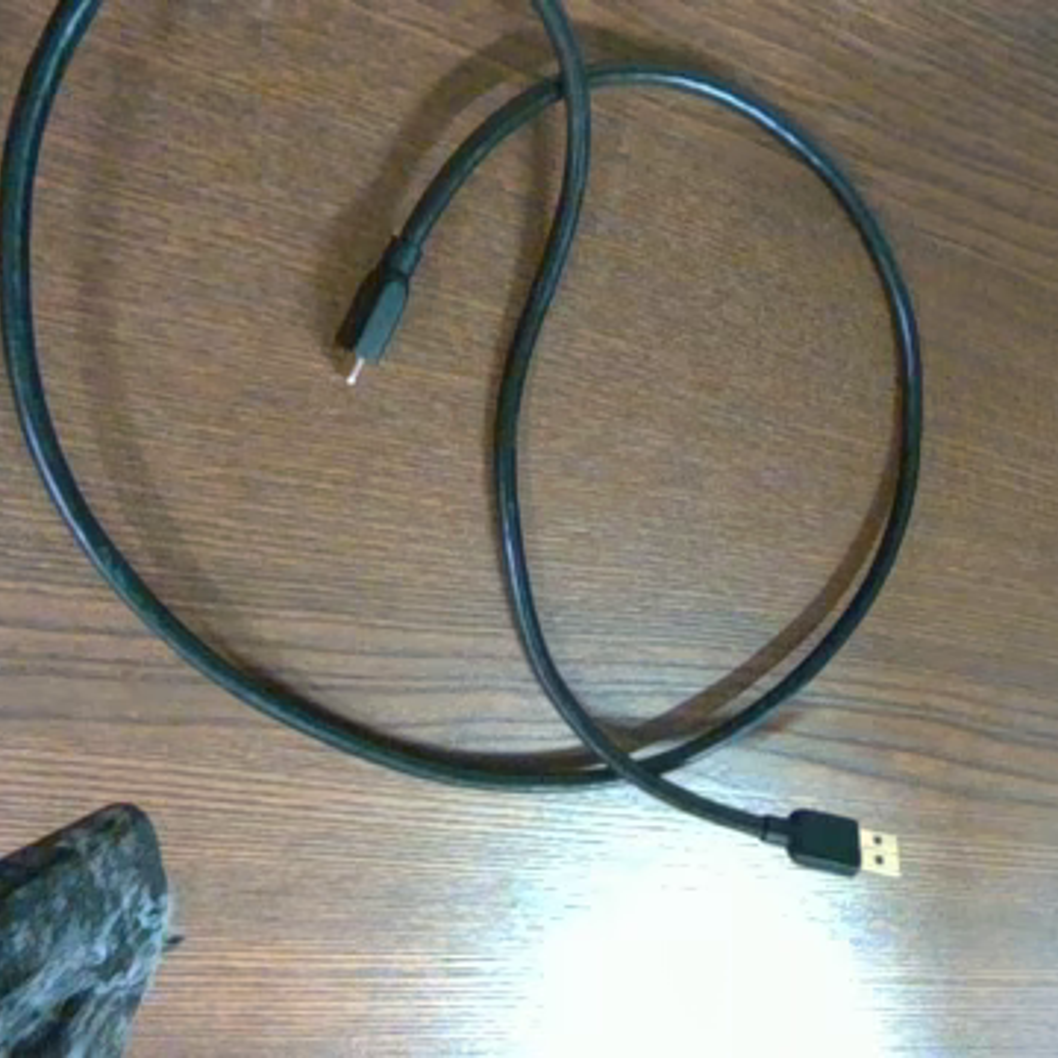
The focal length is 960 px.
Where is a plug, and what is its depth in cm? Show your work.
Position in the image: (380, 304)
Edge pixels: (353, 356), (408, 246)
Size in the image = √((408 − 353)² + (356 − 246)²) = 123 px
Real size ≈ 2.8 cm
Depth = focal length × real size / size in the image = 960 × 2.8 / 123 = 21.9 cm
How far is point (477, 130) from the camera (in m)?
0.220
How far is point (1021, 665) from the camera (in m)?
0.317
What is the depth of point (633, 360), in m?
0.248
